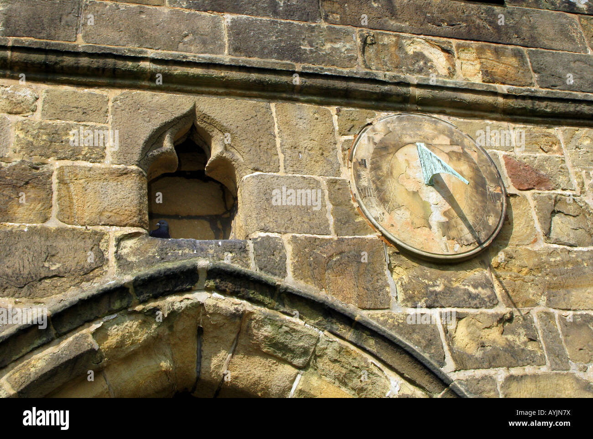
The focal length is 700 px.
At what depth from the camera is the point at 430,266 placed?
3.48m

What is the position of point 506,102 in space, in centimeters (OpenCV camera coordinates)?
(125, -70, 418)

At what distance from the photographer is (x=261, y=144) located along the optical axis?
3.64 m

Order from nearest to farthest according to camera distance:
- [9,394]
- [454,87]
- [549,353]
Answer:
[9,394], [549,353], [454,87]

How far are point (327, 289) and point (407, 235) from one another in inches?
21.3

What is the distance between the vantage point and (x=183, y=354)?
3.13m

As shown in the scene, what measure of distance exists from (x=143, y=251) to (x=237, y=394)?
0.78 metres

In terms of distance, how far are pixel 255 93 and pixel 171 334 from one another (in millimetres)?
1464

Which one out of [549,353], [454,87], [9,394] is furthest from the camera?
[454,87]

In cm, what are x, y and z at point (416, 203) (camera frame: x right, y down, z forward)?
(62, -8, 361)

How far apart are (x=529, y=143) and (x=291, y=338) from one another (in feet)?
6.52

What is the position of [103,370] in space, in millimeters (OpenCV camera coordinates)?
(-823, 644, 2975)

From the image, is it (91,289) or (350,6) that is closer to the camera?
(91,289)

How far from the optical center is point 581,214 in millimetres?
3902

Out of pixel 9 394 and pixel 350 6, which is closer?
pixel 9 394

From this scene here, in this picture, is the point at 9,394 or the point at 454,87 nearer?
the point at 9,394

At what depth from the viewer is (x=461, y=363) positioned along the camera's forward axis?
3199 millimetres

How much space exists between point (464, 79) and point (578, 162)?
840 mm

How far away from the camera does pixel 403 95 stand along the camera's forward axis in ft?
13.2

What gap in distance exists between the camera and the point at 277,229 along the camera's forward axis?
133 inches

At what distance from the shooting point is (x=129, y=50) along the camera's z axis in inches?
147

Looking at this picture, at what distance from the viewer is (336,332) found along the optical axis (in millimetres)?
3129

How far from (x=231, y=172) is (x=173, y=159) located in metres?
0.31
